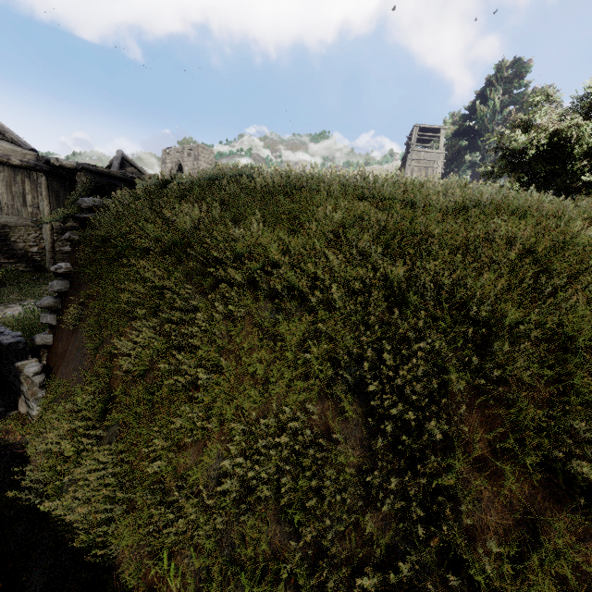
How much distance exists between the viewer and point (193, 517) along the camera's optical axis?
1712 millimetres

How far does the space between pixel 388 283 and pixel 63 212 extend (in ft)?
15.8

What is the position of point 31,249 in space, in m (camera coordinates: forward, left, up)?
(13.12, 11.70, 2.07)

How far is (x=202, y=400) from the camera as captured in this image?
2.10m

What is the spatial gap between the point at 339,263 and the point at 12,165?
1669 cm

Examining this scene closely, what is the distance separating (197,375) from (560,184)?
13.4 meters

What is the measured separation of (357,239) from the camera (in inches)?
89.8

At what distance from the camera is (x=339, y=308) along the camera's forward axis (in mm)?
2033

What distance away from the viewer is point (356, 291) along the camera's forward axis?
2.13 metres

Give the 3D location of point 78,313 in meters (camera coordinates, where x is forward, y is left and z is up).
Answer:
(3.78, 2.78, -0.22)

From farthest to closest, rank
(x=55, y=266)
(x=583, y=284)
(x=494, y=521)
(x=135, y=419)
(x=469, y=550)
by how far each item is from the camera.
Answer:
(x=55, y=266) → (x=135, y=419) → (x=583, y=284) → (x=494, y=521) → (x=469, y=550)

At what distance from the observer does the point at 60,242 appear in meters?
14.3

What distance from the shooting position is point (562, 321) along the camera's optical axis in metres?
1.61

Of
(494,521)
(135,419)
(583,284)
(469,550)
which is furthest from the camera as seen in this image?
(135,419)

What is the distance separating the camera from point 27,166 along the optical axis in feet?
42.1

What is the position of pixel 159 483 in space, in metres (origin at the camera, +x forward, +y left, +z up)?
(2.02, 0.93, -1.28)

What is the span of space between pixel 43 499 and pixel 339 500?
7.51 ft

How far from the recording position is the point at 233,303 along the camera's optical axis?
2320mm

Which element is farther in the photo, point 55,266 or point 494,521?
point 55,266

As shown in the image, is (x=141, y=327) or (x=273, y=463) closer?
(x=273, y=463)

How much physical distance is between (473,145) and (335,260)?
37.7m

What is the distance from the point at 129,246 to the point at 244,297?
185 cm

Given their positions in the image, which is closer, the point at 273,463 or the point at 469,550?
the point at 469,550
